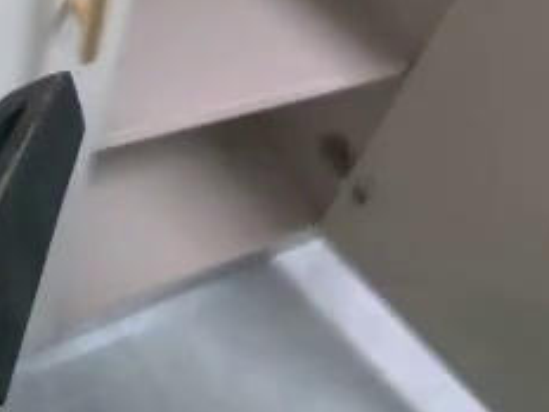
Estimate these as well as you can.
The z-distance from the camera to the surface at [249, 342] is 39.5 inches.
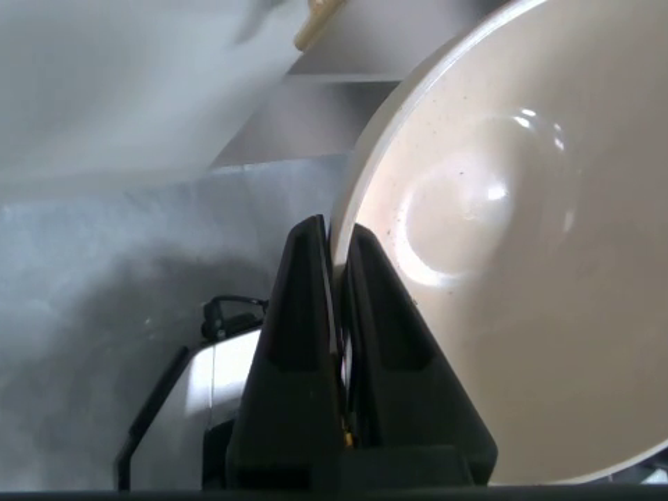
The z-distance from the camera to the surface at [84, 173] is 19.1 inches.
